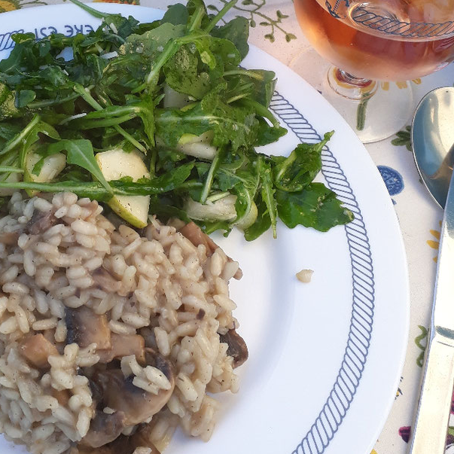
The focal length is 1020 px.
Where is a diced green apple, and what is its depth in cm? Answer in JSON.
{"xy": [118, 172], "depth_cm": 41.0}
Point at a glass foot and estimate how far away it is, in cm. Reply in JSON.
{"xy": [359, 98], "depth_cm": 47.4}
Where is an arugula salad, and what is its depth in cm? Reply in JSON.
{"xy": [86, 138], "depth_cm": 42.7}
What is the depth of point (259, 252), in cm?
41.7
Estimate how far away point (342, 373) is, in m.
0.375
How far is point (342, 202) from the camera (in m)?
0.415
